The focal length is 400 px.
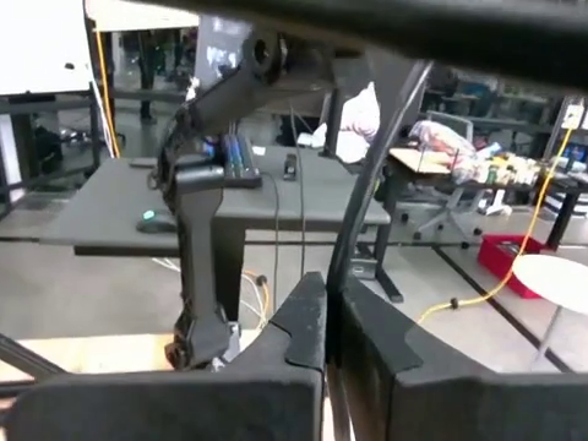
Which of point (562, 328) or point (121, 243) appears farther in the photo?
point (562, 328)

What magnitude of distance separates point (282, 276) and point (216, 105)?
6.892ft

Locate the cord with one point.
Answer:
[344, 249]

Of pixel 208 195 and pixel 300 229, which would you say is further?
pixel 300 229

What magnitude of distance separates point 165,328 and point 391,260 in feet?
5.438

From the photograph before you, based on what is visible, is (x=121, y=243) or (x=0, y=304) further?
(x=0, y=304)

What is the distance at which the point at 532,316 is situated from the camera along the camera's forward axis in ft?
7.832

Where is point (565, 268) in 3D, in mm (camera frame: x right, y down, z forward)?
(1087, 194, 1568)

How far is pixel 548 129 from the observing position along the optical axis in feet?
12.489

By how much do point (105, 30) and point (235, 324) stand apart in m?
2.749

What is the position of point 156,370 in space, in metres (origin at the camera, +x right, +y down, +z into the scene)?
(-0.246, 0.267, 0.700)

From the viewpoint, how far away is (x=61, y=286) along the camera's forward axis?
6.974 ft

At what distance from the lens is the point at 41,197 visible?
9.666 ft

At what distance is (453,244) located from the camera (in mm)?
3239

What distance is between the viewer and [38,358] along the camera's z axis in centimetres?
56.6

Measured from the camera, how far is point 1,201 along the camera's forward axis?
267.8cm

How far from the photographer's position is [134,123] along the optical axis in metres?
3.289

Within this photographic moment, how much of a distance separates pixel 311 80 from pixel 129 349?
644 millimetres
